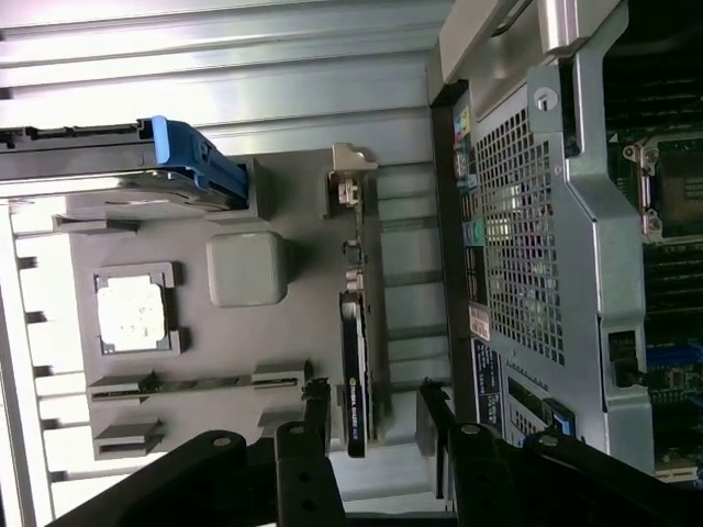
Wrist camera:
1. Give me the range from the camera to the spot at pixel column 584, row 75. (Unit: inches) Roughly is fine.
6 inches.
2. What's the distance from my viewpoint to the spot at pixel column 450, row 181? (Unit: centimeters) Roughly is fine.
Roughly 29 centimeters from the viewpoint.
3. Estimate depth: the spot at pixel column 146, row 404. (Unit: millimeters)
307 millimeters.
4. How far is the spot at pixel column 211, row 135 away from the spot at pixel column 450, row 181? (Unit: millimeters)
It's about 173 millimeters.
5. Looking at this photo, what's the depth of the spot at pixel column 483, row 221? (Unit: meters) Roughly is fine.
The spot at pixel column 483, row 221 sits about 0.26 meters away.
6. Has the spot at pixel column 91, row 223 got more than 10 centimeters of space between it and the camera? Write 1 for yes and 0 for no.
1
